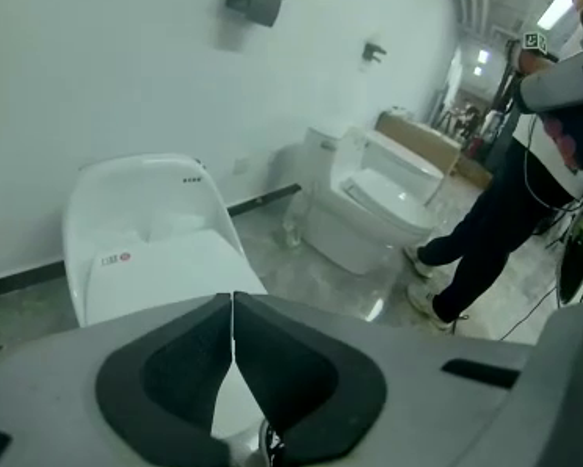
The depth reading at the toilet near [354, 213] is 112.6 cm.
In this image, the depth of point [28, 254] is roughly 52.4 cm.
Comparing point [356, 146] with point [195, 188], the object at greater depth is point [356, 146].
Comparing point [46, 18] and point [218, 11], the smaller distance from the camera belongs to point [46, 18].
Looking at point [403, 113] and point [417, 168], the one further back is point [403, 113].
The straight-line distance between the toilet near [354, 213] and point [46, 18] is 128.6 cm.
